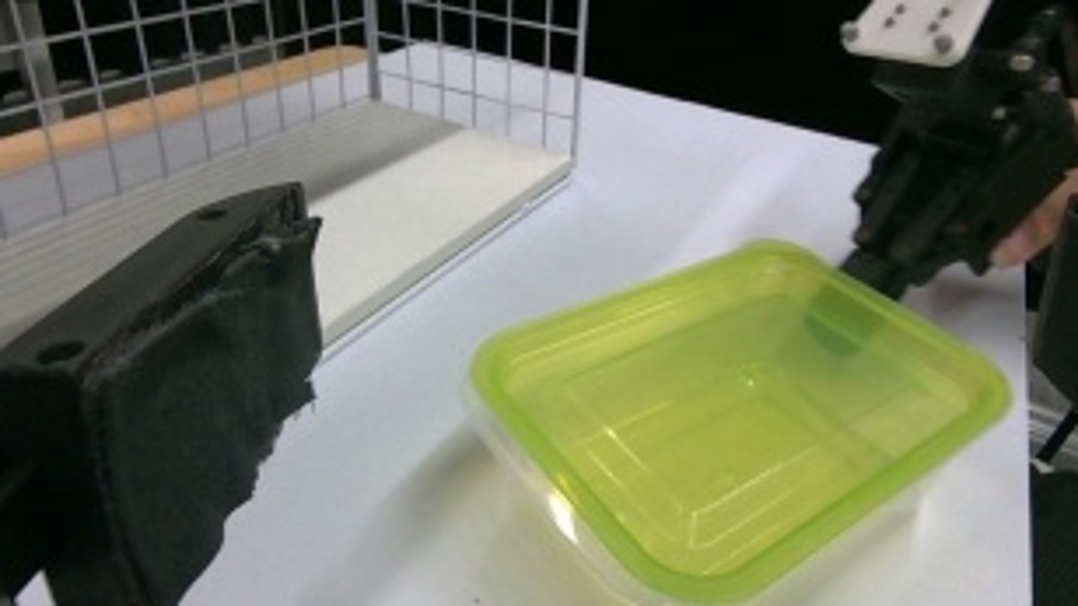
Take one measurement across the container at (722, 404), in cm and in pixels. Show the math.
Actual size ≈ 10.4 cm
Edges: (666, 277), (835, 559)
Size in pixels = √((835 − 666)² + (559 − 277)²) = 329 px
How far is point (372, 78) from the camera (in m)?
0.514
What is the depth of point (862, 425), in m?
0.272
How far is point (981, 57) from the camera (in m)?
0.275
